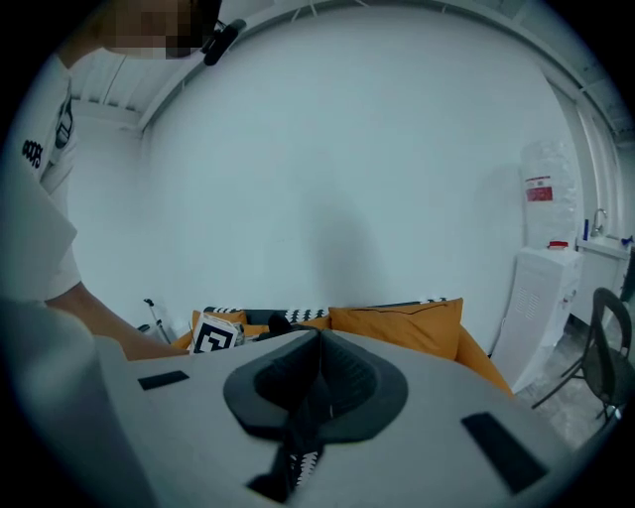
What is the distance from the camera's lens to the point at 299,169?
26.33 inches

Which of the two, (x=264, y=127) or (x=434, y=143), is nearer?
(x=434, y=143)

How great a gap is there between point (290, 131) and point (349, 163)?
1.187ft

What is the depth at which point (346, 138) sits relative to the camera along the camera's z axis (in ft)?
1.936

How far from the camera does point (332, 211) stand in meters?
0.674

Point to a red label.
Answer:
[539, 189]

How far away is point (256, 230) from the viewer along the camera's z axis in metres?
0.786

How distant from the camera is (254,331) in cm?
71.1

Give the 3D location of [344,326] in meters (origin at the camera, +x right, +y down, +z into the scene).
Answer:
(0.106, 0.295, 0.574)

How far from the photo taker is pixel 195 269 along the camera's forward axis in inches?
38.83

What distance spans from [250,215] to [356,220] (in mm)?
566

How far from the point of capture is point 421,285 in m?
0.636

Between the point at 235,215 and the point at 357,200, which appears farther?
the point at 235,215

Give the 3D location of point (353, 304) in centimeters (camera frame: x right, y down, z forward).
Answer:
(17.9, 25.2, 73.8)

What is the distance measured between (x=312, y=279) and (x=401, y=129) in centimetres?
85.3

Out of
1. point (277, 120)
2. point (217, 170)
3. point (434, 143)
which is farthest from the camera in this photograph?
point (217, 170)

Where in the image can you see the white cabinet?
(544, 298)

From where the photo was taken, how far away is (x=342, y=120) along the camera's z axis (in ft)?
1.880

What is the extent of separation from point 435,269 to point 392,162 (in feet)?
1.748
